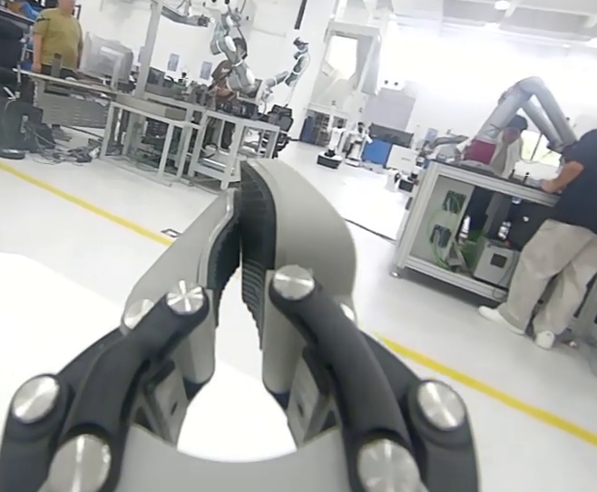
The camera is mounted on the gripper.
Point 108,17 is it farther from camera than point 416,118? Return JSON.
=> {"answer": false}
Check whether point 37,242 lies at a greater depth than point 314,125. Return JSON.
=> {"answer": false}
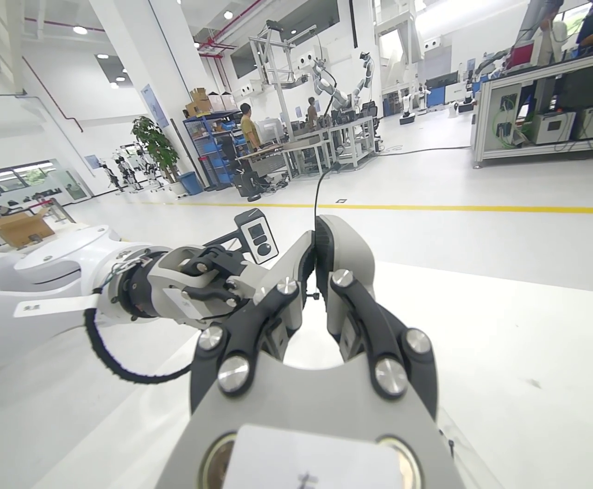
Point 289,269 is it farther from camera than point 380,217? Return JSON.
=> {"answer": false}
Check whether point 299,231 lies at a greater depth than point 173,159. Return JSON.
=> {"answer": false}
